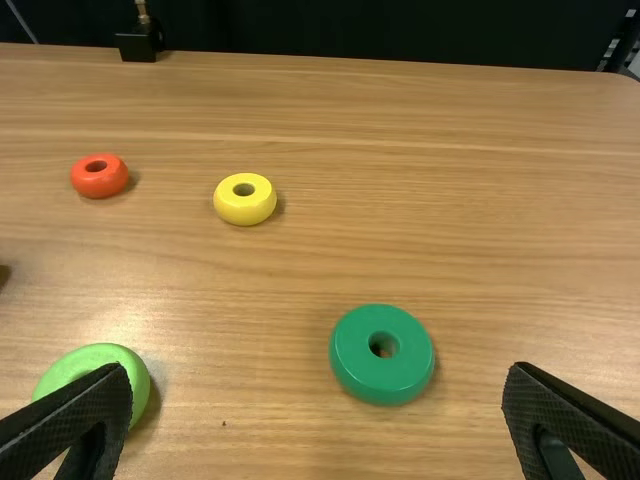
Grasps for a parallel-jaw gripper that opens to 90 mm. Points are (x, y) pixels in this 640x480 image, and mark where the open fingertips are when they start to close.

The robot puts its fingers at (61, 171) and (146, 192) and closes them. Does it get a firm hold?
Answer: Yes

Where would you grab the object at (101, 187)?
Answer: [[61, 194], [141, 170]]

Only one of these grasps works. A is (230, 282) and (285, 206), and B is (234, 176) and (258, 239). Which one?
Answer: B

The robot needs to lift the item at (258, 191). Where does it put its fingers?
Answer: [[202, 210], [289, 201]]

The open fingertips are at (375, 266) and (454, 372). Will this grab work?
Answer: No

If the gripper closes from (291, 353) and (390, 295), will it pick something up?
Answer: No

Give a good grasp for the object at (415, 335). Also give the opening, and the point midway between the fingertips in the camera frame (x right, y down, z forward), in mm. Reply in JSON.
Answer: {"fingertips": [[313, 336], [448, 386]], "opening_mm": 79, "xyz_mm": [37, 67, 220]}

